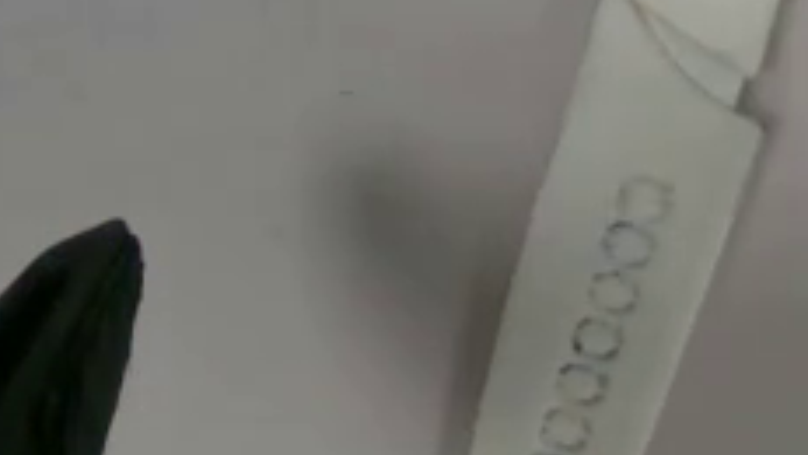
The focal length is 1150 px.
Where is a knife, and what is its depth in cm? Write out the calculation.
Pixel: (641, 183)
Opposite edges: (554, 156), (734, 214)
Size in the image = sqrt((734 - 554)^2 + (214 - 156)^2) = 189 px
Actual size: about 2.7 cm
Distance from the camera = focal length * actual size / size in the image = 1150 * 2.7 / 189 = 16.4 cm
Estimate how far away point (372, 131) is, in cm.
16.3
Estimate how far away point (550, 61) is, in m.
0.159
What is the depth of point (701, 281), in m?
0.165
